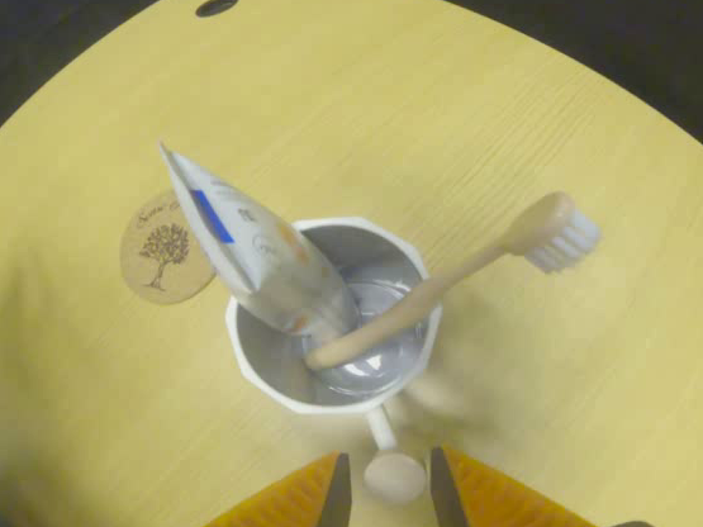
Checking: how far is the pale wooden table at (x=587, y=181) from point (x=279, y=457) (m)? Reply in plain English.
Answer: Measured in 3D, the distance from the pale wooden table at (x=587, y=181) to point (x=279, y=457) is 0.306 m.
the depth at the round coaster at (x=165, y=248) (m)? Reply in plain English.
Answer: Looking through the camera, the round coaster at (x=165, y=248) is about 0.317 m away.
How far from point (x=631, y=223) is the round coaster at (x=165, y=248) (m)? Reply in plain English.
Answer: A straight line from the round coaster at (x=165, y=248) to point (x=631, y=223) would be 0.356 m long.
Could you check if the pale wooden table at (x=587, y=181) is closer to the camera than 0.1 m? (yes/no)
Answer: no
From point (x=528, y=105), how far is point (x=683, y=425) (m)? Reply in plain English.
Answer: The distance separating point (x=528, y=105) and point (x=683, y=425) is roughly 0.298 m.
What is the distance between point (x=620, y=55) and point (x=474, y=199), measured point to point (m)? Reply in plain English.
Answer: Taking depth into account, point (x=620, y=55) and point (x=474, y=199) are 0.296 m apart.
